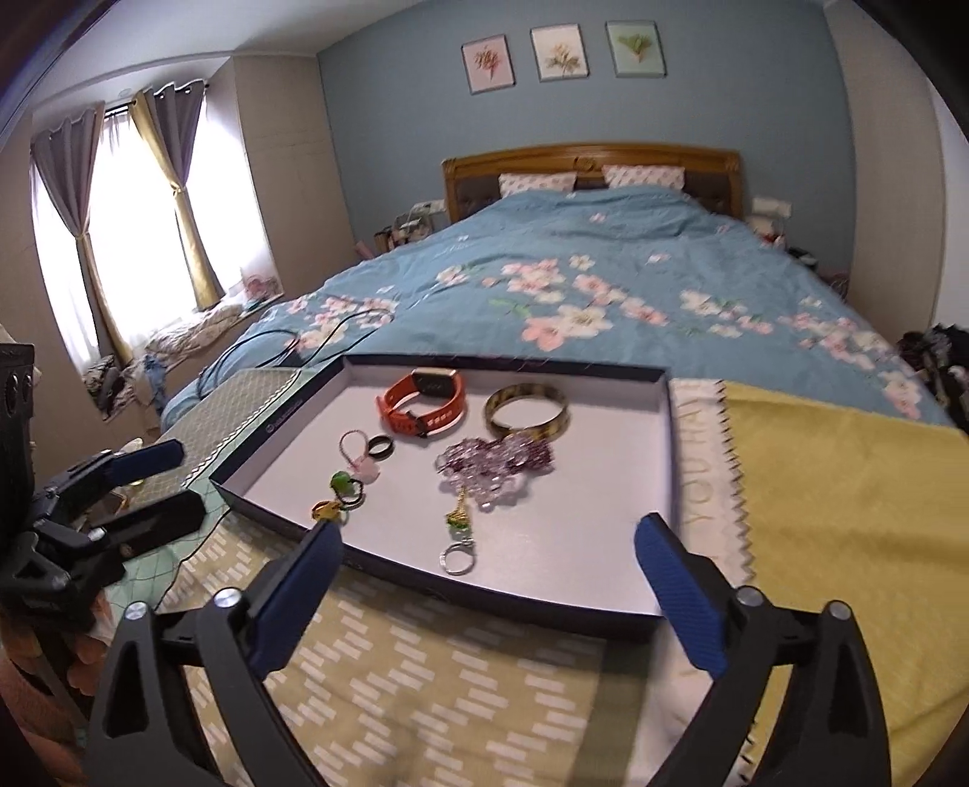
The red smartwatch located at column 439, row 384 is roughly 6.9 centimetres across.
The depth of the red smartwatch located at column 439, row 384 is 30.2 centimetres.
